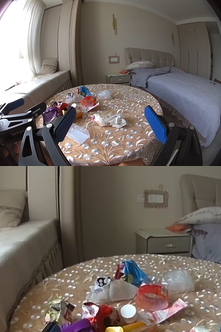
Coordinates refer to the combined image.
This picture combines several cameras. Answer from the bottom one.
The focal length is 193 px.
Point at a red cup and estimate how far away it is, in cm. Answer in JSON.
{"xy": [152, 296], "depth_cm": 42.6}
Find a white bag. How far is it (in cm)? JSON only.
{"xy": [106, 288], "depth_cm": 44.3}
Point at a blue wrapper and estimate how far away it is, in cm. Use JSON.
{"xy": [131, 270], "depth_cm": 50.9}
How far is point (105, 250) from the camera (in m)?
1.979
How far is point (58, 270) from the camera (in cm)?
114.1
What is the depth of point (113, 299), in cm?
47.0
